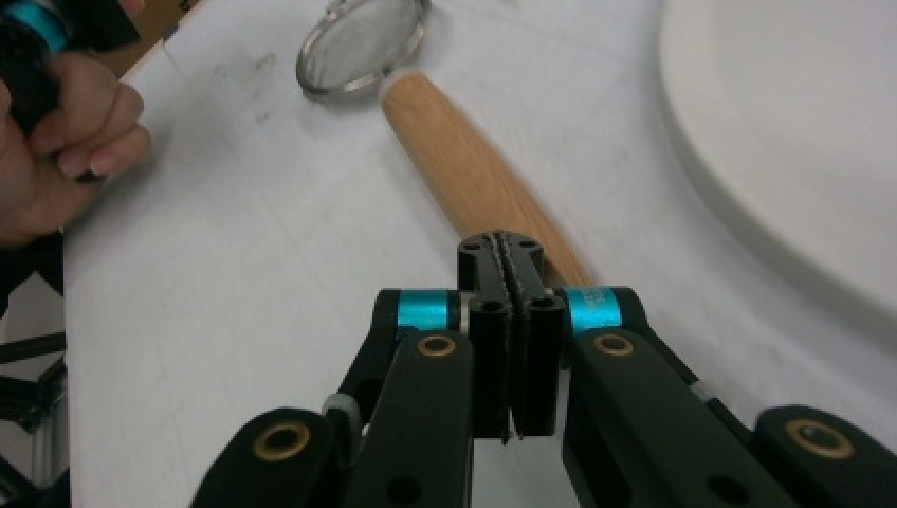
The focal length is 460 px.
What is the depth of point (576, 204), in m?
0.134
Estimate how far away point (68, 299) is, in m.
0.249
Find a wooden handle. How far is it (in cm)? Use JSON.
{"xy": [487, 204], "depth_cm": 12.6}
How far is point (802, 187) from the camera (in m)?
0.097
